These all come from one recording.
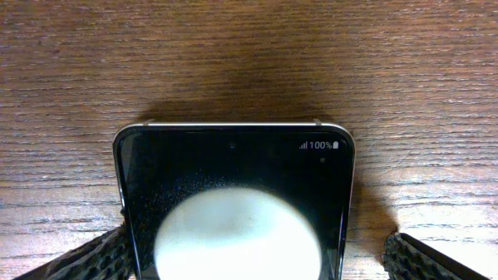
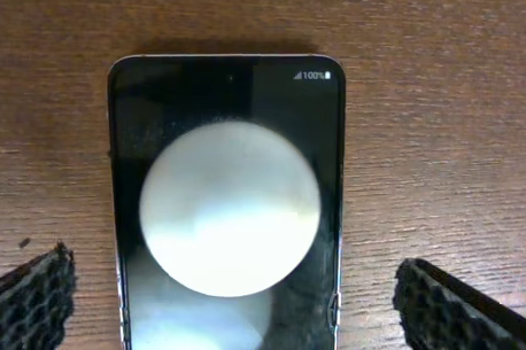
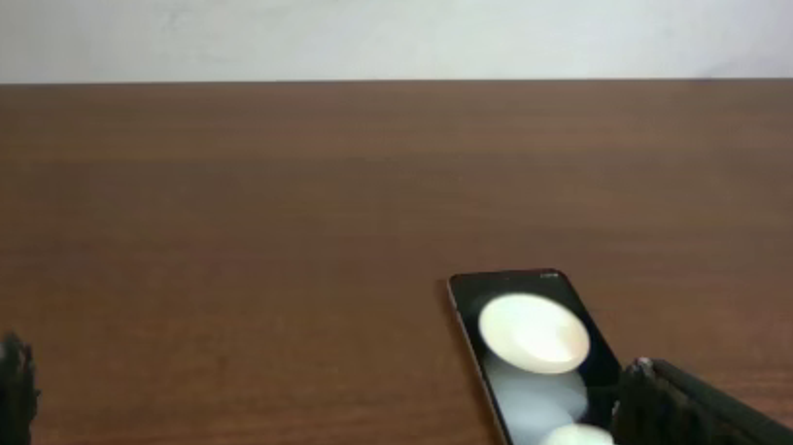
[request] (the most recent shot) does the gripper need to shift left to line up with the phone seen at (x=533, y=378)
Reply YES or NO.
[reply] NO
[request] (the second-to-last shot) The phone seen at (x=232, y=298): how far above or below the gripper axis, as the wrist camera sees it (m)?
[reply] Down 0.03m
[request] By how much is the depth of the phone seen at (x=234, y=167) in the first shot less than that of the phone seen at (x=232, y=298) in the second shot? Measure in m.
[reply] 0.04m
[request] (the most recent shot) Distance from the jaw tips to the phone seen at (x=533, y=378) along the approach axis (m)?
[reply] Roughly 0.16m
